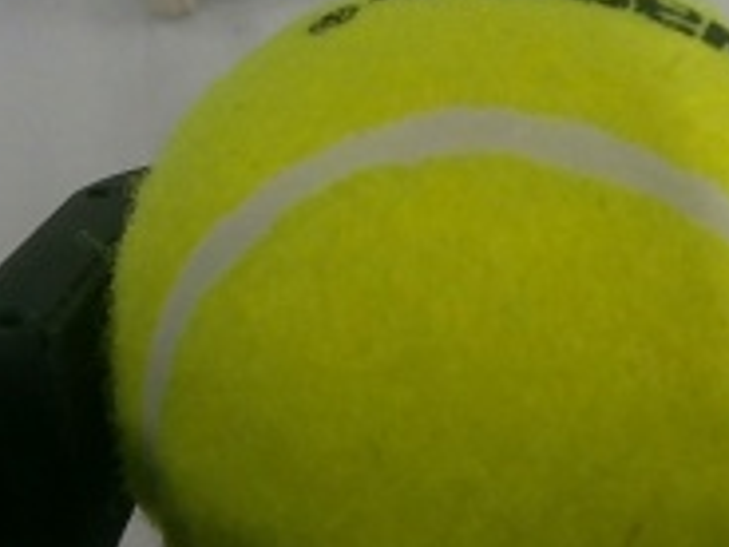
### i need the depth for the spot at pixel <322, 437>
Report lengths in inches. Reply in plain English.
The depth of the spot at pixel <322, 437> is 2.3 in.

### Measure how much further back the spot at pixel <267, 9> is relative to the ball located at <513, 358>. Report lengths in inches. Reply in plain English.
In this image, the spot at pixel <267, 9> is behind the ball located at <513, 358> by roughly 5.0 in.

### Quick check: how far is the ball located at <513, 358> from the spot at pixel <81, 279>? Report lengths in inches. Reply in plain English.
The segment joining the ball located at <513, 358> and the spot at pixel <81, 279> has a length of 1.7 in.

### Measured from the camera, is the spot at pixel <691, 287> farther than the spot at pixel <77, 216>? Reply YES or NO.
NO.

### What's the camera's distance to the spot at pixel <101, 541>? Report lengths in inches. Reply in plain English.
The camera's distance to the spot at pixel <101, 541> comes out to 3.3 in.

